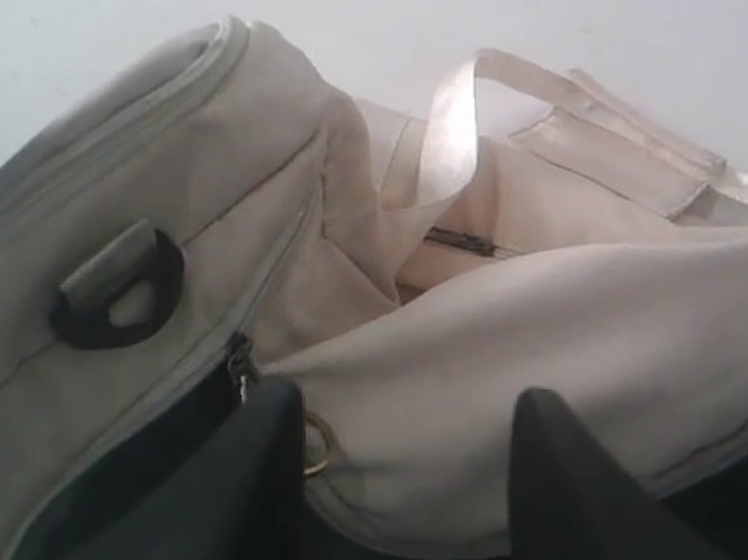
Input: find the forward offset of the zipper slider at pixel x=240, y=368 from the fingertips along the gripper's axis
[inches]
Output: 6.8
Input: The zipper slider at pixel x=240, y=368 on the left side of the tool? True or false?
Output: True
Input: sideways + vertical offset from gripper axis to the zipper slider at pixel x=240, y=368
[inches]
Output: left 2.4 / down 3.4
